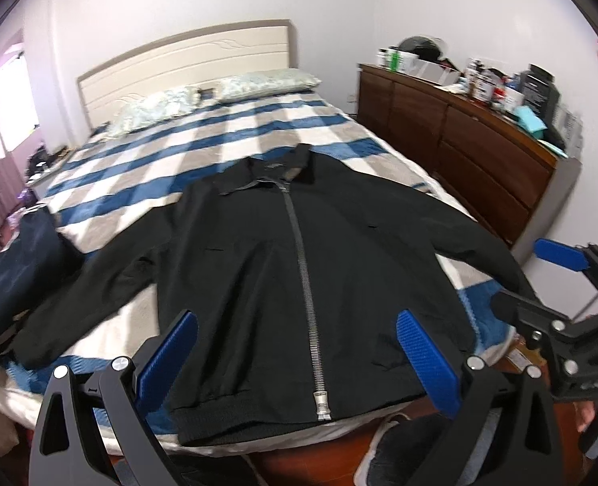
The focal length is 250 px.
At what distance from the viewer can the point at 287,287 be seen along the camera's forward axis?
0.36 meters

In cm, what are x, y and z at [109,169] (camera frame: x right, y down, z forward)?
(-85.9, -33.7, 83.5)

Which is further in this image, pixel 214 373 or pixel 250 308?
pixel 250 308

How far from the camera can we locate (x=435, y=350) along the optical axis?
0.244ft

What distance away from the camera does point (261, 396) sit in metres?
0.25

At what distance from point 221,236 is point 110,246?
0.833ft

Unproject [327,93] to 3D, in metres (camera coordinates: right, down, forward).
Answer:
(0.248, -1.281, 1.821)

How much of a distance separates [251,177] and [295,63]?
1.61m

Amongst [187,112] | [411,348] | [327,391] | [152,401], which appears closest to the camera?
[152,401]

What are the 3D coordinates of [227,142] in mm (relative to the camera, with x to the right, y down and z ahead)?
(-274, -383, 859)

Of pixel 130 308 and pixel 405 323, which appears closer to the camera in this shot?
pixel 405 323

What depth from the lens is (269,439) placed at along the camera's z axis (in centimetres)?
26.8

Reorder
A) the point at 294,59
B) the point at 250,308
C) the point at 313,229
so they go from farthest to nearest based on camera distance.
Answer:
the point at 294,59 → the point at 313,229 → the point at 250,308

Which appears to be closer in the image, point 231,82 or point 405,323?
point 405,323

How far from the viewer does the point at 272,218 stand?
0.47 metres

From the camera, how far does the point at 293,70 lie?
4.623 ft

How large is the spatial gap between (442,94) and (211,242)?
0.94 metres

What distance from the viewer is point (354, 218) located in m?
0.45

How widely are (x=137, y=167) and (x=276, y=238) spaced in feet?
2.50

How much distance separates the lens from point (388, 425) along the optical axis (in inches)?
21.94

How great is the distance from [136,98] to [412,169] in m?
1.94

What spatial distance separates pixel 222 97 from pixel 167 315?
1428 millimetres

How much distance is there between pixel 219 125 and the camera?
103.2 cm
